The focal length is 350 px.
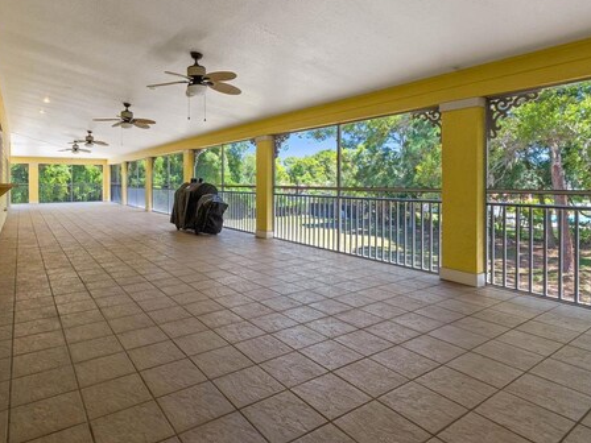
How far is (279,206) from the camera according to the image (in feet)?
23.1

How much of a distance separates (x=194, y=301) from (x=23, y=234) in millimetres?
5761

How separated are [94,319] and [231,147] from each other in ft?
25.8

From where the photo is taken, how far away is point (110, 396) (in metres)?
1.82

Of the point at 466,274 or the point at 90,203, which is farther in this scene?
the point at 90,203

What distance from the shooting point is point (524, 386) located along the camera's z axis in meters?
2.18

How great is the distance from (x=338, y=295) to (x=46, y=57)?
4.24 m

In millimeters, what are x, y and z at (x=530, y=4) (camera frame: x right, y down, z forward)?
(1683, -1578, 2640)

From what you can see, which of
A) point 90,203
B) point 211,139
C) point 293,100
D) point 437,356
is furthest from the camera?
point 90,203

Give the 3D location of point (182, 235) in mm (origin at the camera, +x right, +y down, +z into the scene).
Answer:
(-2363, 271, 7153)

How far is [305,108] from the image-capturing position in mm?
5964

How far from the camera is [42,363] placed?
209cm

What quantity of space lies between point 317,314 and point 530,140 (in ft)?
14.9

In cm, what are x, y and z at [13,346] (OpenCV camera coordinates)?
(-191, 84, 227)

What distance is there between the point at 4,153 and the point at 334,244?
745 cm

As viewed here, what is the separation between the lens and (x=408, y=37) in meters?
3.18

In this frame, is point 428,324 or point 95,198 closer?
point 428,324

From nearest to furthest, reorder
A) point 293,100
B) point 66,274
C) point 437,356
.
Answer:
point 437,356, point 66,274, point 293,100

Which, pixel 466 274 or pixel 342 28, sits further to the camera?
pixel 466 274

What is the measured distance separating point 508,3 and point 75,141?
36.6ft

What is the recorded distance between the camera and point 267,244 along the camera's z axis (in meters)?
6.45

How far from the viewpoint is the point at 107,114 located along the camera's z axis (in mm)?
6594

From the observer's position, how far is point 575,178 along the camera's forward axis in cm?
520
